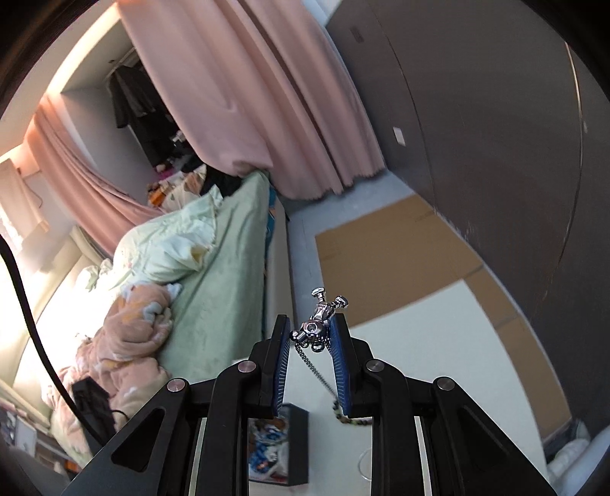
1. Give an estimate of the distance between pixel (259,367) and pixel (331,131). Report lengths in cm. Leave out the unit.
148.8
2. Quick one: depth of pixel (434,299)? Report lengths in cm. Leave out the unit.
31.8
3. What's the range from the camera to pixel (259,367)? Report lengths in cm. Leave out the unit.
8.0
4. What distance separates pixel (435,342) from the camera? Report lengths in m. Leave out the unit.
0.275
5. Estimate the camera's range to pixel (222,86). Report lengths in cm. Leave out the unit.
105.5
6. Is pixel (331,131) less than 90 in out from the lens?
yep
